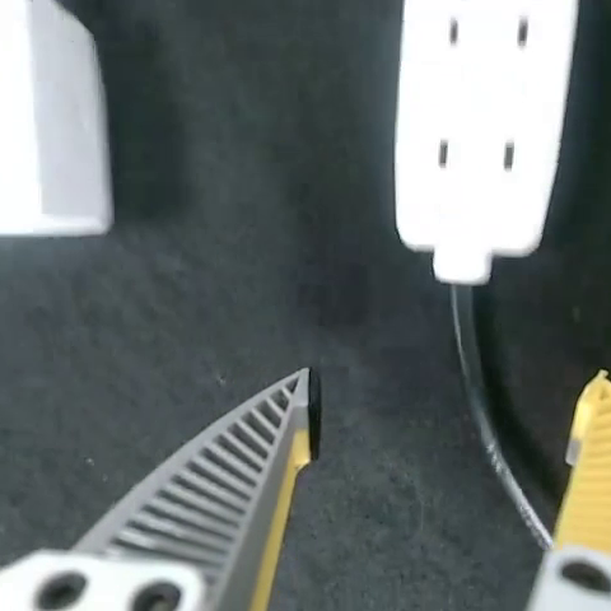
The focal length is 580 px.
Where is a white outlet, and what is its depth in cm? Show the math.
Position in the image: (486, 129)
Edge pixels: (395, 134), (559, 145)
Size in pixels = sqrt((559 - 395)^2 + (145 - 134)^2) = 164 px
True size: about 3.1 cm
Distance = focal length * true size / size in pixels = 580 * 3.1 / 164 = 11.0 cm
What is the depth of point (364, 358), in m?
0.139
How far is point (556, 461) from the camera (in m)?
0.136
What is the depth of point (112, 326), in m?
0.148
